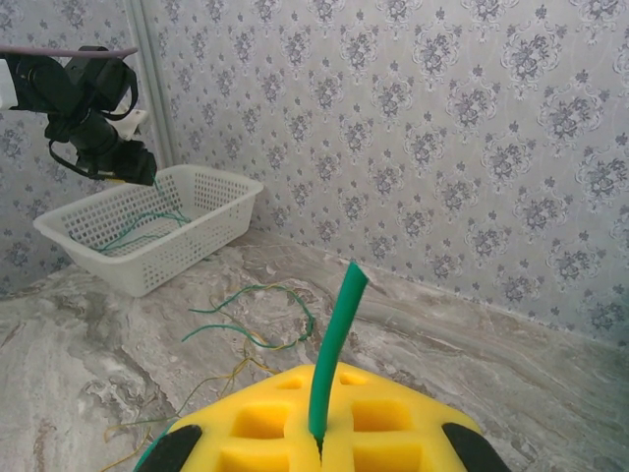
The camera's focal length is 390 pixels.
Query: Compare the depth of the spot at pixel (186, 34) and the spot at pixel (467, 130). Which is farther?
Result: Probably the spot at pixel (186, 34).
Query: Is it the case that the spot at pixel (268, 238) is closer to the camera than the spot at pixel (588, 270)? Yes or no?
Result: No.
Query: In three-dimensional space, how far apart are the spot at pixel (268, 238) and the spot at pixel (186, 34)?
Result: That's roughly 43.0 cm.
Query: how far apart the spot at pixel (52, 306) and the spot at pixel (588, 270)
Result: My estimate is 81.4 cm.
Query: Tell me whether the spot at pixel (609, 327) is closer to the camera than the spot at pixel (52, 306). Yes or no?
Result: Yes.
